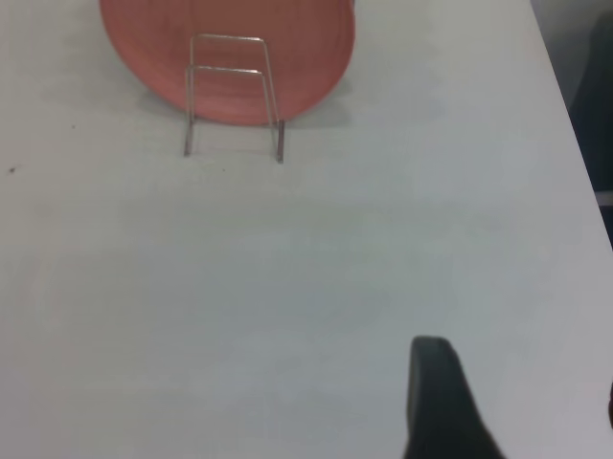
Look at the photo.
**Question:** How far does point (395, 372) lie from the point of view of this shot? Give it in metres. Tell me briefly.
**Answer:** The range from the camera to point (395, 372) is 0.437 m.

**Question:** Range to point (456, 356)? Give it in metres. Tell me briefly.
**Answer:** Along the camera's viewing axis, point (456, 356) is 0.443 m out.

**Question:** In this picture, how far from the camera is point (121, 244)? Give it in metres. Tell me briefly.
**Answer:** Measured from the camera, point (121, 244) is 0.484 m away.

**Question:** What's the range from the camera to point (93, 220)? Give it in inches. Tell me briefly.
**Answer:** Point (93, 220) sits 19.5 in from the camera.

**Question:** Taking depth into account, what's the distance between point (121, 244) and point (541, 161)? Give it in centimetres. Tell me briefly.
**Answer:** distance from point (121, 244) to point (541, 161) is roughly 38.5 cm

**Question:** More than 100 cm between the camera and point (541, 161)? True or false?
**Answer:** false

